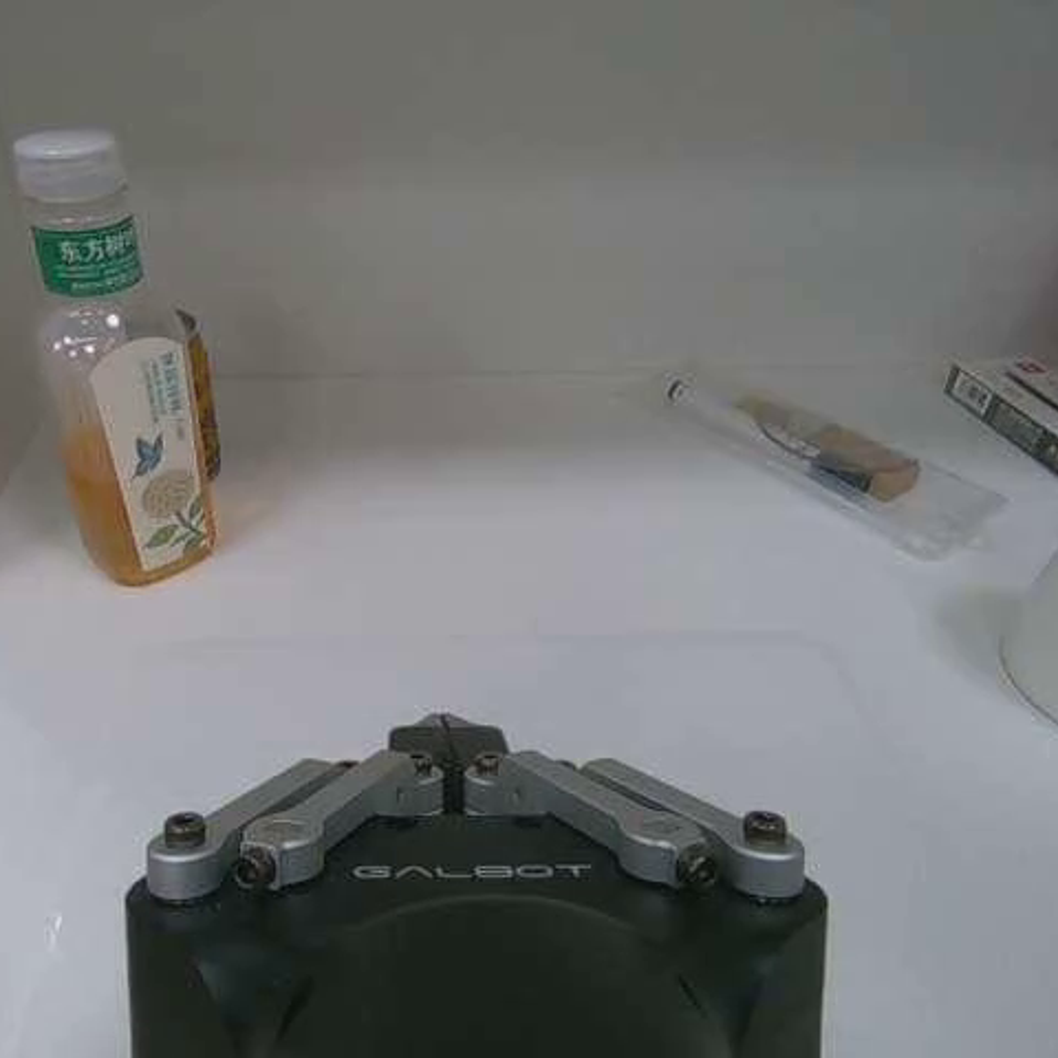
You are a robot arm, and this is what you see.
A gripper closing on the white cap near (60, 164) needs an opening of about 25 mm.
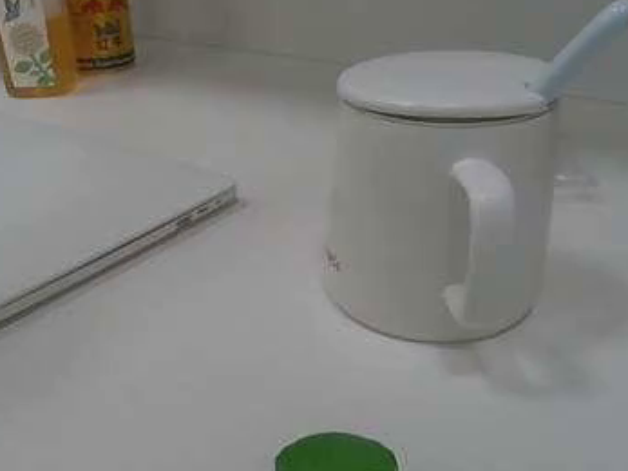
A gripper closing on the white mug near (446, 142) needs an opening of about 82 mm.
